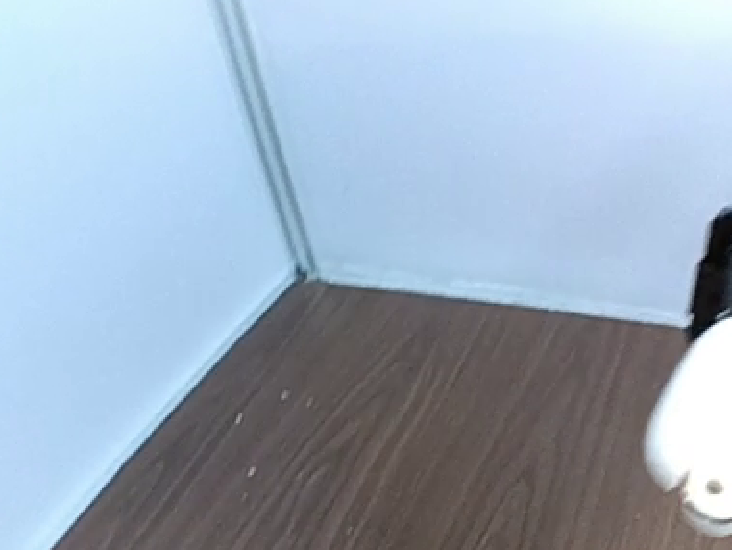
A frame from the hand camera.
How much farther the point at (390, 197) is than the point at (306, 437) from the camera: 19.9 centimeters.
The distance from the camera to the point at (108, 524) comes out to 60.3 centimeters.
In this image, the depth of the point at (148, 185) is roughly 73.6 centimeters.
Ranking the point at (54, 97) and the point at (479, 349) by depth, the farther comes out as the point at (479, 349).
The straight-line distance between the point at (108, 524) and the point at (390, 197) is 52.9 centimeters.
Seen from the camera, the point at (671, 183) lies at a depth of 64.2 centimeters.
Straight-line distance, the point at (306, 437) to the point at (148, 185): 34.7 centimeters.
The point at (671, 183) and the point at (479, 349) sit about 28.2 centimeters from each other.
